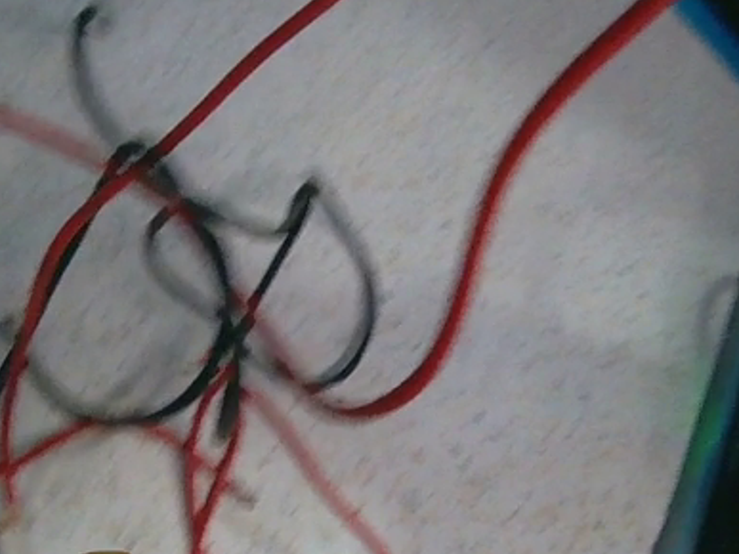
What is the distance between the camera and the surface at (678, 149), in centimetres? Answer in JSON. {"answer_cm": 43.2}
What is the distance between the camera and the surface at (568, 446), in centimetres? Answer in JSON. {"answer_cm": 29.7}
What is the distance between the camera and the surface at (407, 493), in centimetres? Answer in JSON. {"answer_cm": 25.1}
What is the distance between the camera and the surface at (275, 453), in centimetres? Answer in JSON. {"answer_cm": 23.4}
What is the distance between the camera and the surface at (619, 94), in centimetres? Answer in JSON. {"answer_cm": 42.2}
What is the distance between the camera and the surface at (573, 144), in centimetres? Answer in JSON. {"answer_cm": 38.1}
